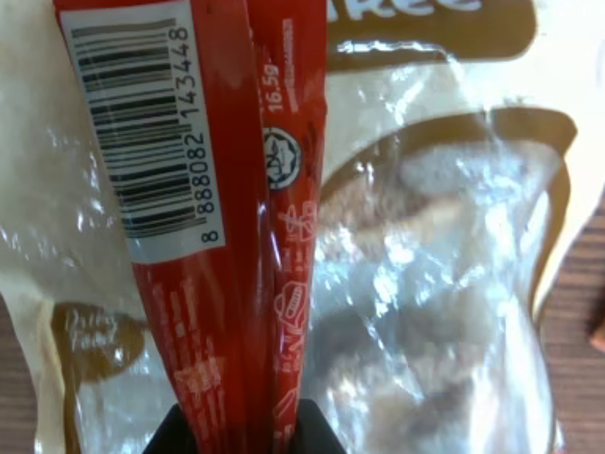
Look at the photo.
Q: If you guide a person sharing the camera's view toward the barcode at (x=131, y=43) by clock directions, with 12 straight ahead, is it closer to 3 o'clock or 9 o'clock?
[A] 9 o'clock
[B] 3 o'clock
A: A
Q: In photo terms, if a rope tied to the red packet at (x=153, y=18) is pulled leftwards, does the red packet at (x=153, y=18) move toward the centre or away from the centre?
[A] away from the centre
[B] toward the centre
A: A
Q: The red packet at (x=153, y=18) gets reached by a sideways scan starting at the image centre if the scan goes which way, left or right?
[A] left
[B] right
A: A
